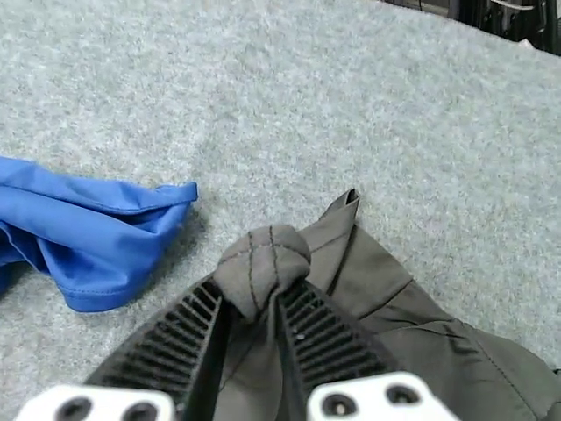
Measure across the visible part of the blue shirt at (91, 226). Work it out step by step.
Physical size ≈ 8.6 cm
Edge pixels: (80, 311), (98, 179)
Apparent size = √((98 - 80)² + (311 - 179)²) = 133 px
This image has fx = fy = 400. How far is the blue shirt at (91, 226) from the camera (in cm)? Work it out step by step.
Depth = focal length · physical size / apparent size = 400 · 8.6 / 133 = 25.9 cm
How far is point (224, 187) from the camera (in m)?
0.31
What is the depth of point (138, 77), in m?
0.34
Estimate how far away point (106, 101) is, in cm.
33.3
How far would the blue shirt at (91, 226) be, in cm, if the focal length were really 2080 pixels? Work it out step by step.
Depth = focal length · physical size / apparent size = 2080 · 8.6 / 133 = 134.5 cm
